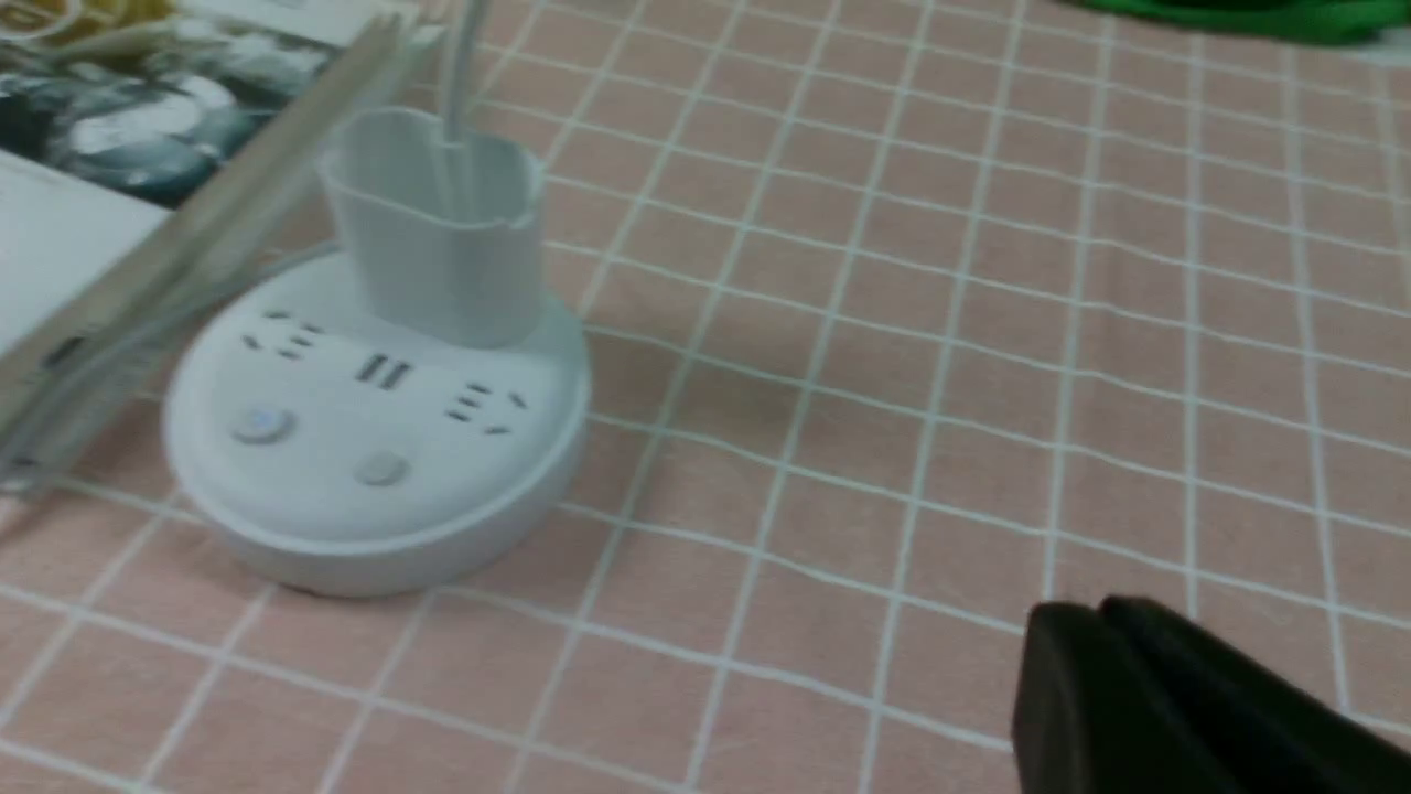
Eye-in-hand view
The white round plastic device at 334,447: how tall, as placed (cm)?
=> approx. 3.2 centimetres
